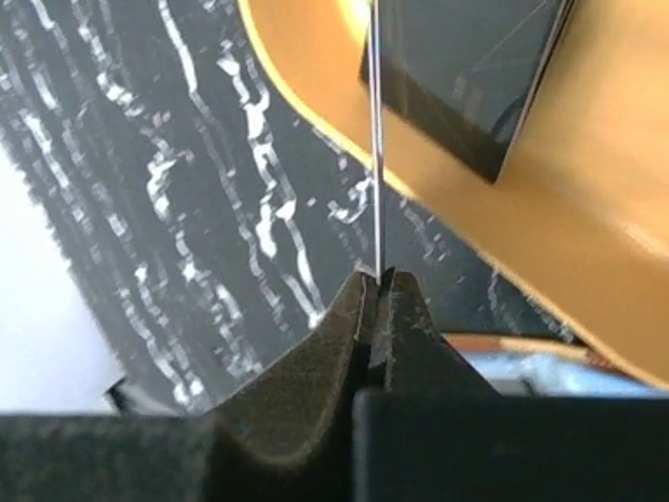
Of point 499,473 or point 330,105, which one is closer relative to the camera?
point 499,473

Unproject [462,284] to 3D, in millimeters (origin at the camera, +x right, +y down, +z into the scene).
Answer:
(50, 13, 294)

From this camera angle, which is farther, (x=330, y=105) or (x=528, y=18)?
(x=330, y=105)

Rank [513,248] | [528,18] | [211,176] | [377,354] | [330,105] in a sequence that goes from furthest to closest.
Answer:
[211,176], [330,105], [513,248], [528,18], [377,354]

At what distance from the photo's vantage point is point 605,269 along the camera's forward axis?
0.667ft

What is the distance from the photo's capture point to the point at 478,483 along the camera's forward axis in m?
0.03

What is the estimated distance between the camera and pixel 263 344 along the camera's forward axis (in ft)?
1.52

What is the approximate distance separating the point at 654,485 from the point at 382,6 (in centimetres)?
20.2

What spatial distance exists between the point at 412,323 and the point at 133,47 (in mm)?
328

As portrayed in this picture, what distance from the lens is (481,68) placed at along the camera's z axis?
0.20m

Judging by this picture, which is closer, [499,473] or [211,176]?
[499,473]

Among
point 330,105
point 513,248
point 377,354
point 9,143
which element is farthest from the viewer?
point 9,143

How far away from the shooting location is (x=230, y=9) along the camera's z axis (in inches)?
12.45

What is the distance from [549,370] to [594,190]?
8.0 centimetres

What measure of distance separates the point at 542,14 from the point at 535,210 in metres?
0.06

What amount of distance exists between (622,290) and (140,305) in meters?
0.46

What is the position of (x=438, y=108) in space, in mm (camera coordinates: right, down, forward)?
(31, -42, 220)

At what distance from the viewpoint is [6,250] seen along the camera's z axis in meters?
0.71

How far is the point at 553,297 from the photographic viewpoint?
0.20 m

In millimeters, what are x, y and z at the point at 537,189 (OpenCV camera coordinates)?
(61, -18, 220)

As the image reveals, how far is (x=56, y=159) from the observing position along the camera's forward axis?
0.57 meters

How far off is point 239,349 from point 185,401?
15.8cm

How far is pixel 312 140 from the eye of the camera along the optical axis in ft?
1.05
